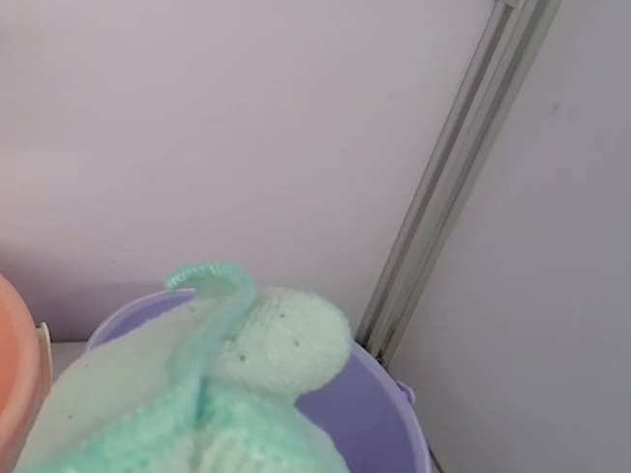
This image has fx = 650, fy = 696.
lens-to-spot at pixel (512,73) distance	64 cm
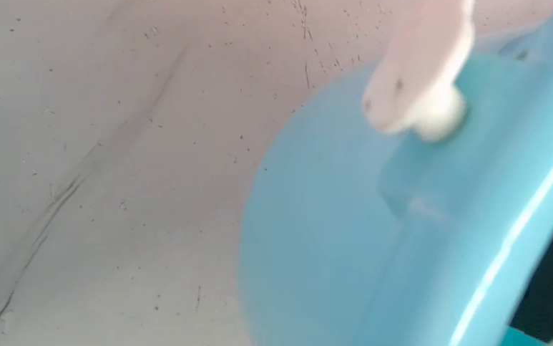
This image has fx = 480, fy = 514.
lens-to-spot at pixel (367,313) distance	7 cm
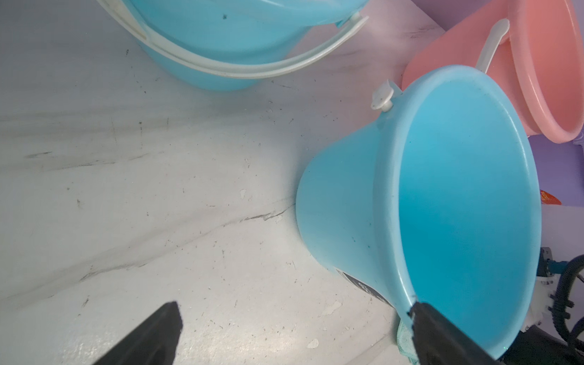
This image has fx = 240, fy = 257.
lens-to-spot at pixel (221,313) distance	27 cm
